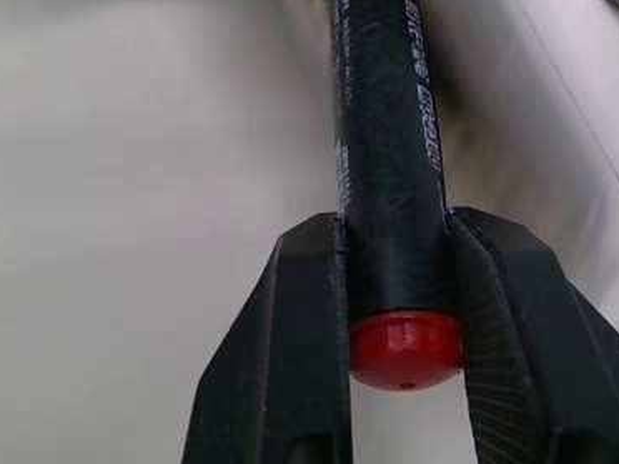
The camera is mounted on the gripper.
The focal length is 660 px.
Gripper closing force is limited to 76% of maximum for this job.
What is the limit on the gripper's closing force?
The closing force is limited to 76% of maximum.
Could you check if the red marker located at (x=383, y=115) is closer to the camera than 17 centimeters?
yes
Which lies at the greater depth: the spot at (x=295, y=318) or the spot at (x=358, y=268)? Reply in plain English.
Comparing the spot at (x=295, y=318) with the spot at (x=358, y=268), the object at greater depth is the spot at (x=358, y=268).
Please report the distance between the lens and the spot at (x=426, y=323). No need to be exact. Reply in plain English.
The camera depth at the spot at (x=426, y=323) is 8 centimeters.
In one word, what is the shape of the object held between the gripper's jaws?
Cylindrical
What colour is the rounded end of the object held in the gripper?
Red
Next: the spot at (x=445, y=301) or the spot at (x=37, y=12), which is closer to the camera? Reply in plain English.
Comparing how far the spot at (x=445, y=301) and the spot at (x=37, y=12) are from the camera, the nearer is the spot at (x=445, y=301).
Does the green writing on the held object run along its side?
The writing does run along its side, but it is white rather than green.
